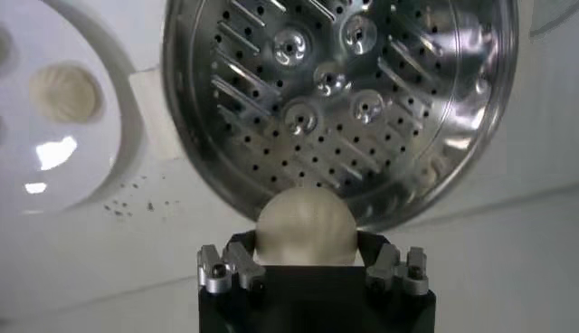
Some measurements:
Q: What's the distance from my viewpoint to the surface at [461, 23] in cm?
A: 28.8
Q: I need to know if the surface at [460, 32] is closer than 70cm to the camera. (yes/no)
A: Yes
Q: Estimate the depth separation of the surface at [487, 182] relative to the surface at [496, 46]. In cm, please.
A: 28.2
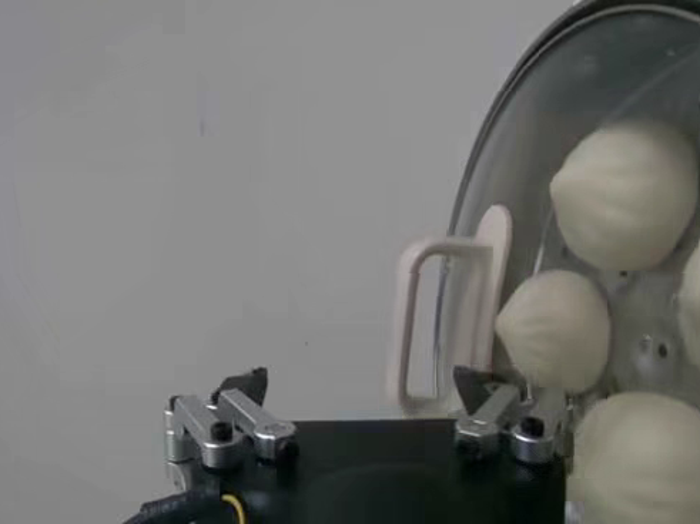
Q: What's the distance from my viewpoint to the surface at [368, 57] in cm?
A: 51.3
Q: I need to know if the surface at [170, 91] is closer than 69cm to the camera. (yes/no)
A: Yes
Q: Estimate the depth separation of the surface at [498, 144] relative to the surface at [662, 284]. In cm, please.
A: 6.6
